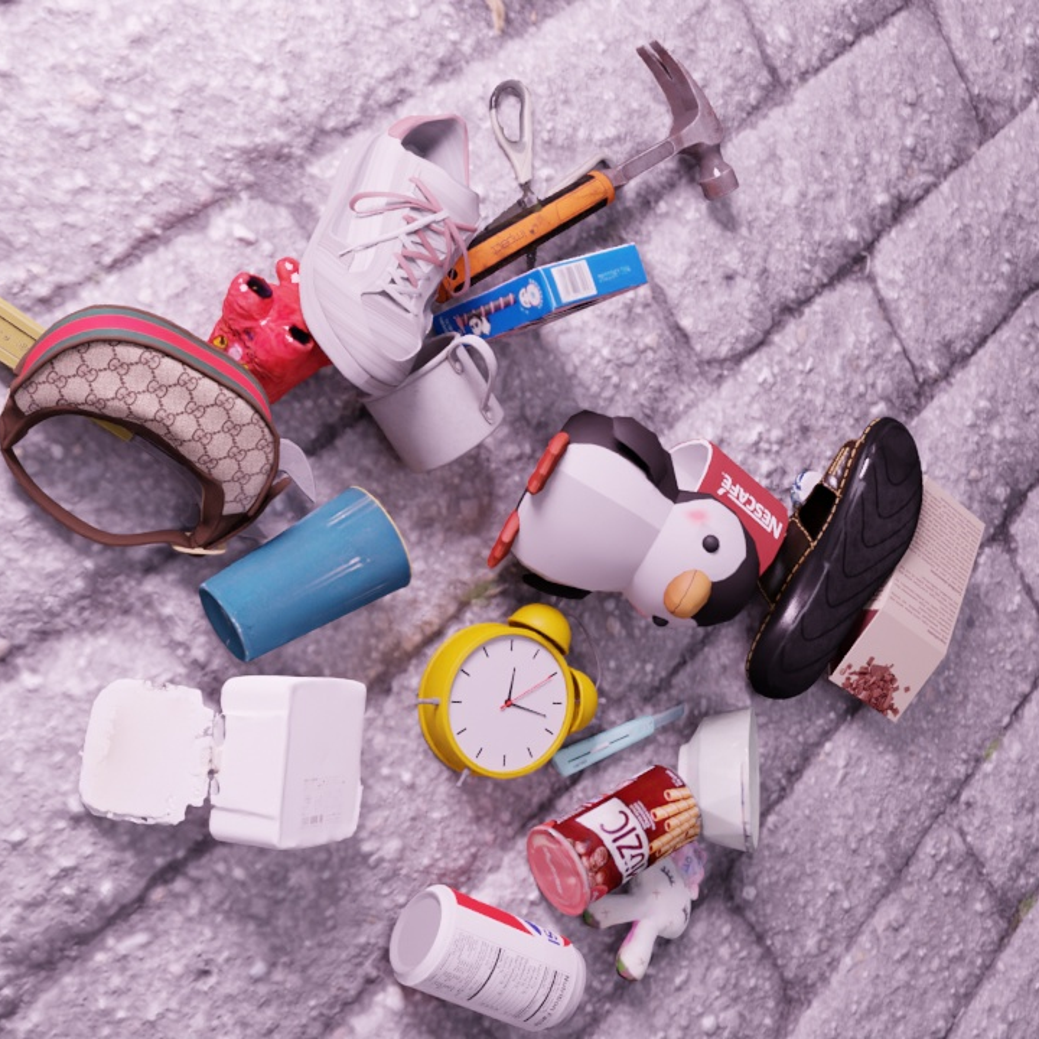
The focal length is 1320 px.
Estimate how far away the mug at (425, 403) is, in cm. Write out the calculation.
Endpoints: (385, 436), (496, 359)
True size ≈ 9.5 cm
Size in pixels = √((496 - 385)² + (436 - 359)²) = 135 px
Distance from the camera = focal length · true size / size in pixels = 1320 · 9.5 / 135 = 92.9 cm
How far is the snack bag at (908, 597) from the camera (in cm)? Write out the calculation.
Endpoints: (964, 506), (866, 705)
True size ≈ 20.5 cm
Size in pixels = √((964 - 866)² + (705 - 506)²) = 222 px
Distance from the camera = focal length · true size / size in pixels = 1320 · 20.5 / 222 = 121.9 cm
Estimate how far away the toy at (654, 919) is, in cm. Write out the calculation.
Endpoints: (590, 923), (705, 850)
True size ≈ 10.9 cm
Size in pixels = √((705 - 590)² + (923 - 850)²) = 136 px
Distance from the camera = focal length · true size / size in pixels = 1320 · 10.9 / 136 = 105.8 cm
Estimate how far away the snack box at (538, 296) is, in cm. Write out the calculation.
Endpoints: (431, 332), (642, 261)
True size ≈ 16.0 cm
Size in pixels = √((642 - 431)² + (332 - 261)²) = 223 px
Distance from the camera = focal length · true size / size in pixels = 1320 · 16.0 / 223 = 94.7 cm
